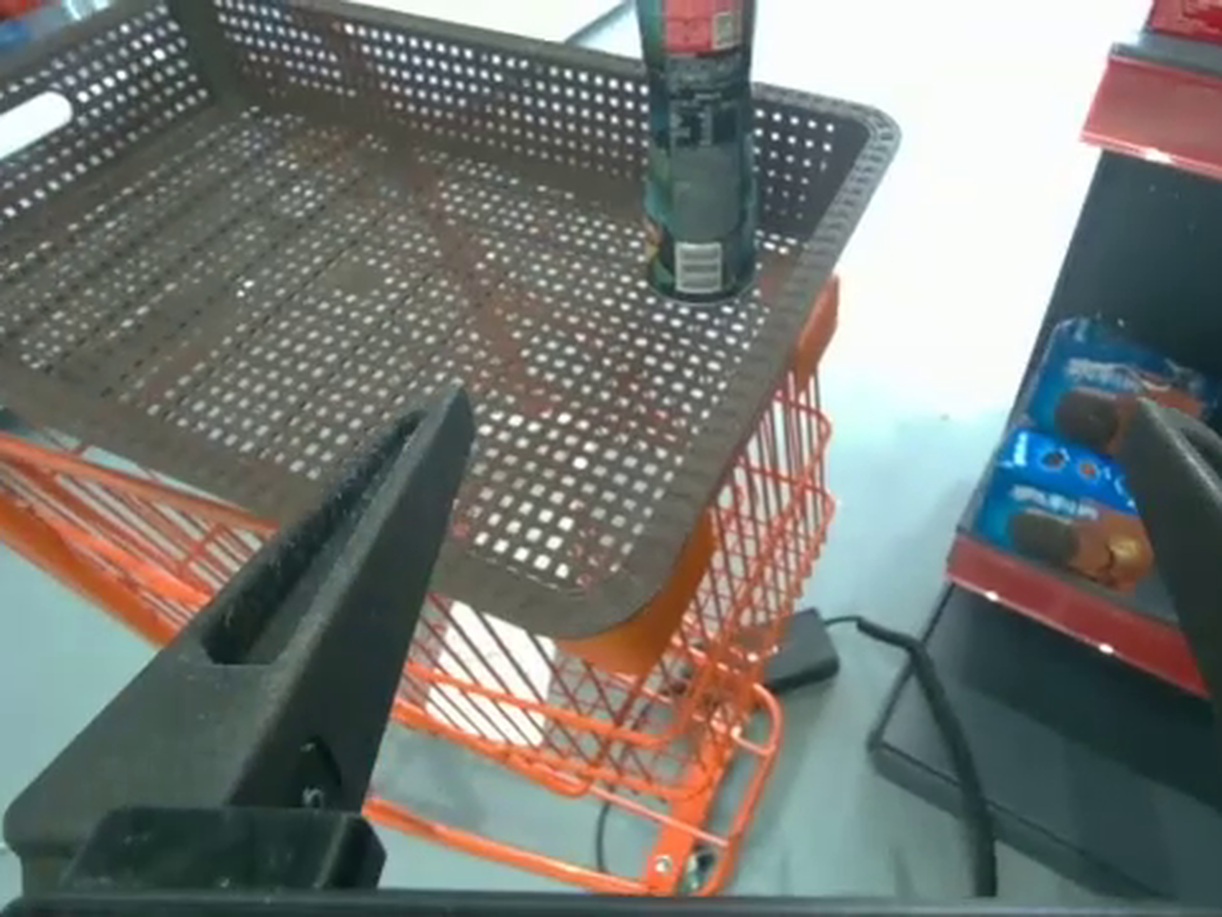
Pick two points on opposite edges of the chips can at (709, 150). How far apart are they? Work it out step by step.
Real span ≈ 4.9 cm
Edges: (647, 151), (751, 150)
Apparent span = √((751 − 647)² + (151 − 150)²) = 104 px
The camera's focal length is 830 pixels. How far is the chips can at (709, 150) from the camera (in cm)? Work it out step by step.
Distance from the camera = focal length × real span ÷ apparent span = 830 × 4.9 ÷ 104 = 39.1 cm
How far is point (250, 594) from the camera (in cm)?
8.6
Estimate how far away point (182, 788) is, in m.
0.067
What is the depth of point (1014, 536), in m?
0.664
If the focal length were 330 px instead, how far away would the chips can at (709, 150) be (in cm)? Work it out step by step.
Distance from the camera = focal length × real span ÷ apparent span = 330 × 4.9 ÷ 104 = 15.5 cm
